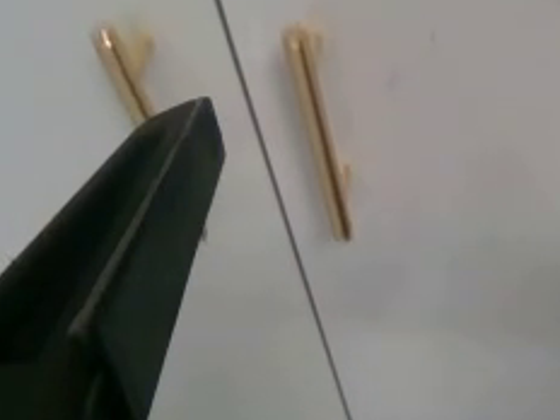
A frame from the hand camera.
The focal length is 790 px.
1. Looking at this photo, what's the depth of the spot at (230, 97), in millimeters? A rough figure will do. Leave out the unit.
386
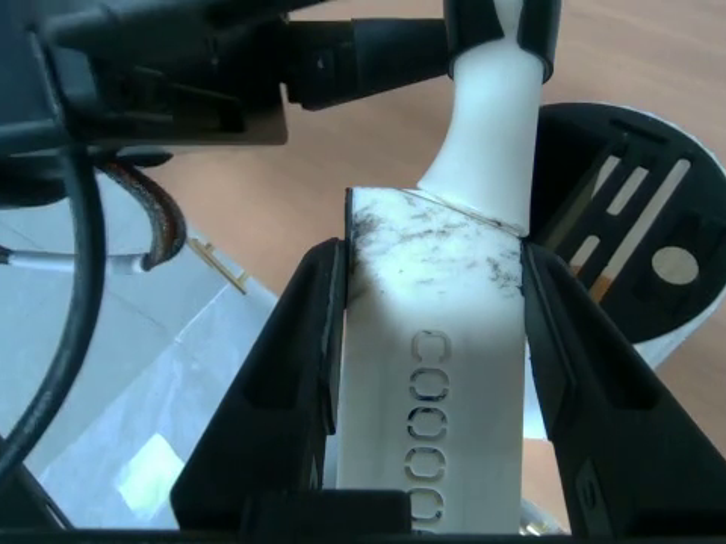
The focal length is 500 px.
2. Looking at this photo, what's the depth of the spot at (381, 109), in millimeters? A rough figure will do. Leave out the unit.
583
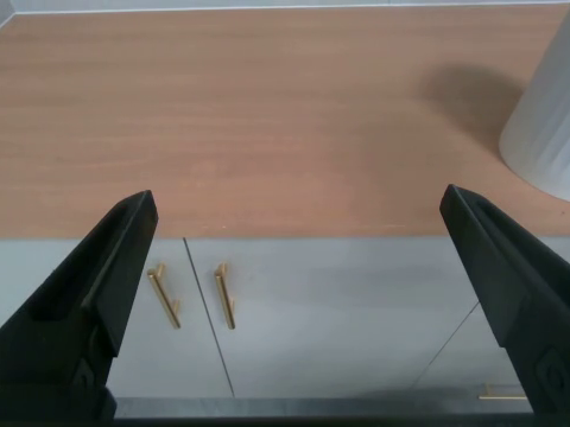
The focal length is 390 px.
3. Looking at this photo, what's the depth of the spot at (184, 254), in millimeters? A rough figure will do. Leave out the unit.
437
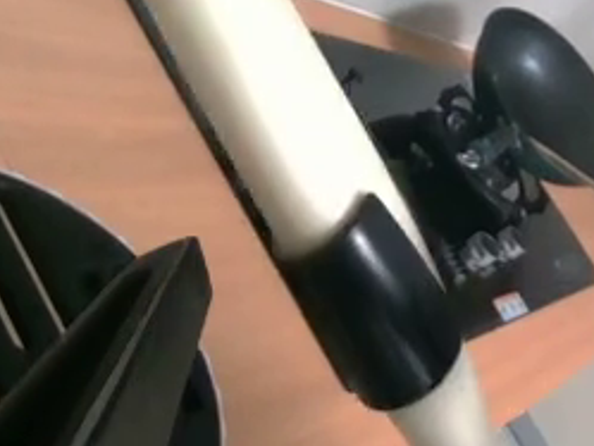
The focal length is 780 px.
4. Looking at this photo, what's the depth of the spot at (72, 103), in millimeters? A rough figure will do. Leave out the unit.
589
